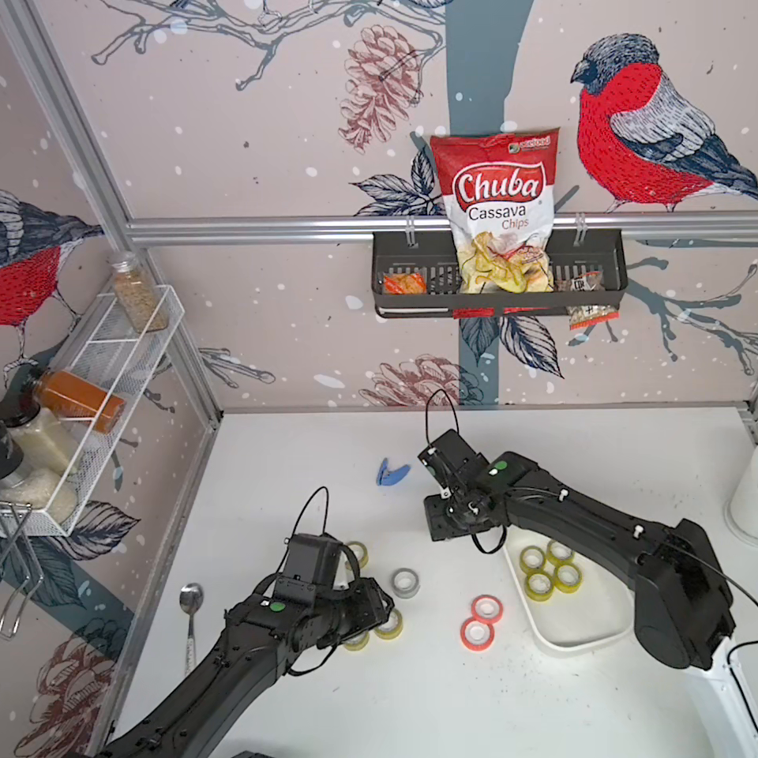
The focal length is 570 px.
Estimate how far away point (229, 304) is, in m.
1.09
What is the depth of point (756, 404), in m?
1.25
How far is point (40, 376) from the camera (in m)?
0.71
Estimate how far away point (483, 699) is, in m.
0.85
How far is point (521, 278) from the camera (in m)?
0.89
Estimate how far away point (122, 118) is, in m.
0.81
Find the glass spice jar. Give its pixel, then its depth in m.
(138, 300), 0.865 m
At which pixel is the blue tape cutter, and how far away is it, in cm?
(387, 478), 109.6 cm
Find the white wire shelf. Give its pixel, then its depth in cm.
(91, 400), 73.3 cm
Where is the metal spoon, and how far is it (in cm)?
(192, 598), 93.7 cm
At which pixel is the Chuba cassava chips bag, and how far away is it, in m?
(498, 187), 0.818 m
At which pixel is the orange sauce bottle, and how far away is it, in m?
(64, 395), 0.722 m
